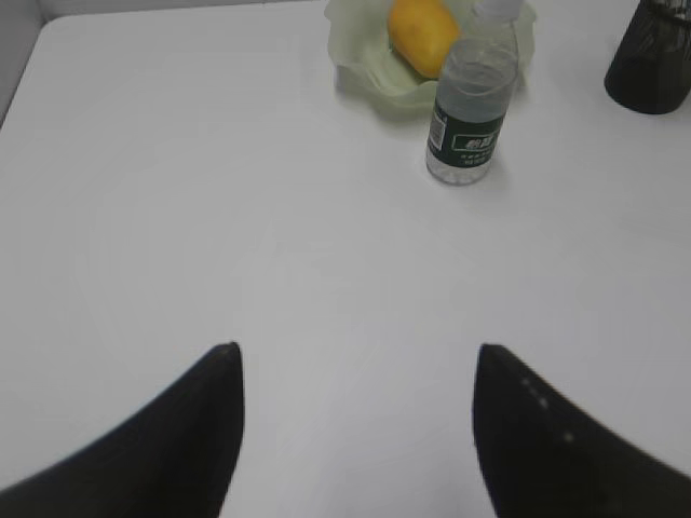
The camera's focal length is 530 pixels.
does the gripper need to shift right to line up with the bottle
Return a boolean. true
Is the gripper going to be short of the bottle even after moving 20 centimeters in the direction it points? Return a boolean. true
